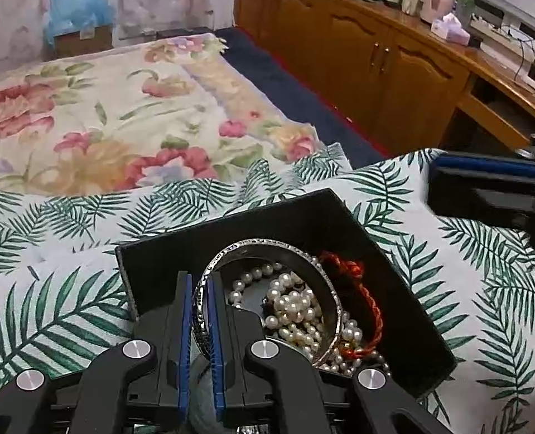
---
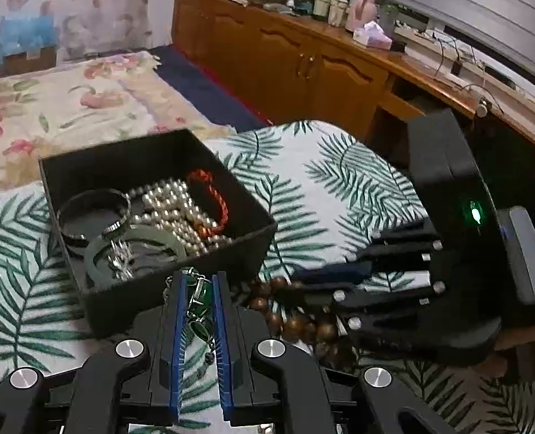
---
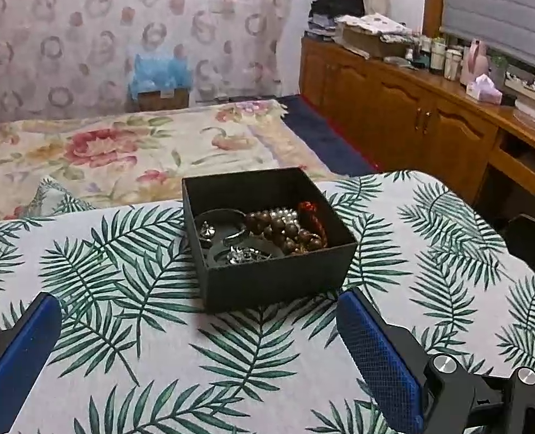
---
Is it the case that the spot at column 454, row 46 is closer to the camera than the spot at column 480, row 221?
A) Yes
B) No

B)

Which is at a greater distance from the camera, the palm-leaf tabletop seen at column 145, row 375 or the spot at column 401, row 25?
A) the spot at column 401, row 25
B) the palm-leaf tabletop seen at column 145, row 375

A)

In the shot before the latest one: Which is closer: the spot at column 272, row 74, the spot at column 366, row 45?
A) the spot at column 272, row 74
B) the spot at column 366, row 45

B)

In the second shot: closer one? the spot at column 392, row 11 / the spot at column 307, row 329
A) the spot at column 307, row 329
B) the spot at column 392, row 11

A)

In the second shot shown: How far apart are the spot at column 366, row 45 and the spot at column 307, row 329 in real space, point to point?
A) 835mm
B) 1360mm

B)

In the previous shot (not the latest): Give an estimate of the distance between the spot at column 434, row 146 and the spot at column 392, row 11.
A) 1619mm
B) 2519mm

A)

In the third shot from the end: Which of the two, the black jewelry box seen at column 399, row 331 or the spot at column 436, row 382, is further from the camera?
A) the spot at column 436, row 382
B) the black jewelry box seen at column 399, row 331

B)

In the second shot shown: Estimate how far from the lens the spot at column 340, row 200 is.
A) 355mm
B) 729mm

A)

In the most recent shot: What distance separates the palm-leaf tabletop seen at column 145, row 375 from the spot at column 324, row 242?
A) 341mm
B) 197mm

B)

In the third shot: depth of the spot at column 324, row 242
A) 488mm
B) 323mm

B)

